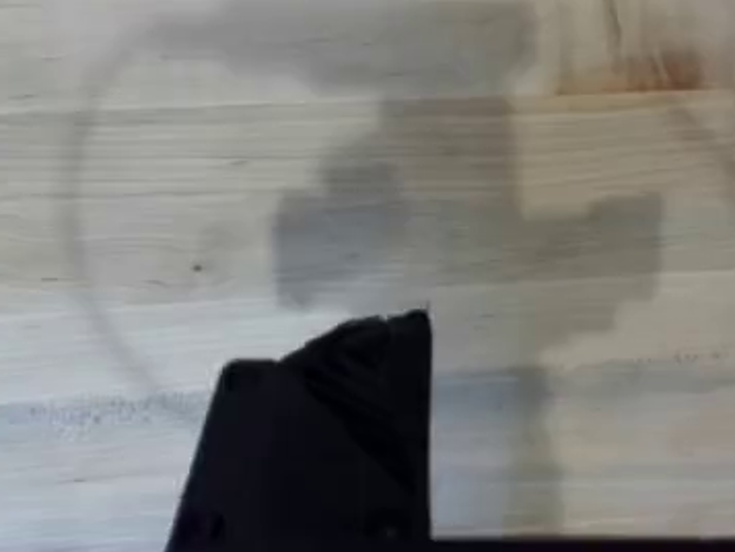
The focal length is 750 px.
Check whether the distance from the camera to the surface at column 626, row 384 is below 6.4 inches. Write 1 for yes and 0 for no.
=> 0
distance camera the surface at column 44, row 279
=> Somewhere near 371 millimetres.
